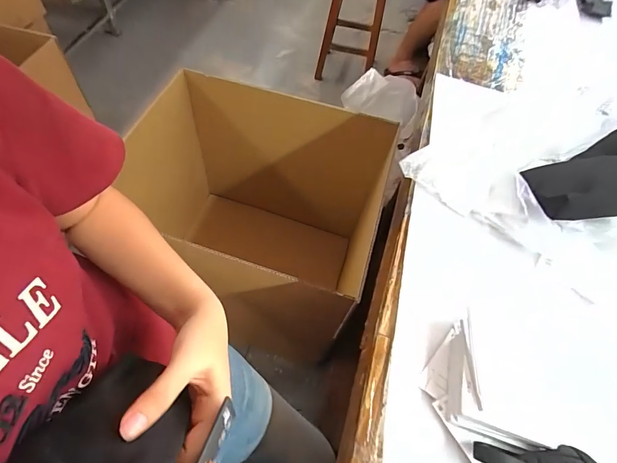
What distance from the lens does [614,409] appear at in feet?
1.588

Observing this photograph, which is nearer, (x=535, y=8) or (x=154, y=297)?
(x=154, y=297)

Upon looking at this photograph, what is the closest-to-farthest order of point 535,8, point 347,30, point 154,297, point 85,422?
1. point 85,422
2. point 154,297
3. point 535,8
4. point 347,30

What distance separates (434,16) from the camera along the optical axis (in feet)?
5.472

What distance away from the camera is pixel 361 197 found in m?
1.145

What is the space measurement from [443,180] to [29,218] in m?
0.563

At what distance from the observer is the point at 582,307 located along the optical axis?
0.532 metres

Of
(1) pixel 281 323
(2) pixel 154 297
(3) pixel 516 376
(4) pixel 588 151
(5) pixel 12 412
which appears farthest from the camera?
(1) pixel 281 323

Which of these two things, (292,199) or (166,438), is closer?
(166,438)

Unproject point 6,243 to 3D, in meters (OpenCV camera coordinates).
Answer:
(-0.176, 0.007, 0.196)

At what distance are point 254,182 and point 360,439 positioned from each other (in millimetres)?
1006

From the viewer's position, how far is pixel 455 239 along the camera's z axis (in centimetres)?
57.5

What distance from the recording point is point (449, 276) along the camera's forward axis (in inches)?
21.19

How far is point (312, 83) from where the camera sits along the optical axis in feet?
6.656

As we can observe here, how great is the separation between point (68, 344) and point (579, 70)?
106.3 centimetres

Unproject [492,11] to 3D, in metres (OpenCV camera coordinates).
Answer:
(0.467, -0.566, 1.002)

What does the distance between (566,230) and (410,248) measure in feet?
0.701

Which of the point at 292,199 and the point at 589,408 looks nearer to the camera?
the point at 589,408

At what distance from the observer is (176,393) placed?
24.4cm

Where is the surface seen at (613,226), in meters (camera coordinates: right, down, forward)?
(0.426, -0.007, 0.570)

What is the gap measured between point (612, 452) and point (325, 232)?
0.984 meters

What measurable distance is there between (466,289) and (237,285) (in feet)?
1.433

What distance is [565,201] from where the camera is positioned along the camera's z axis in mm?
530
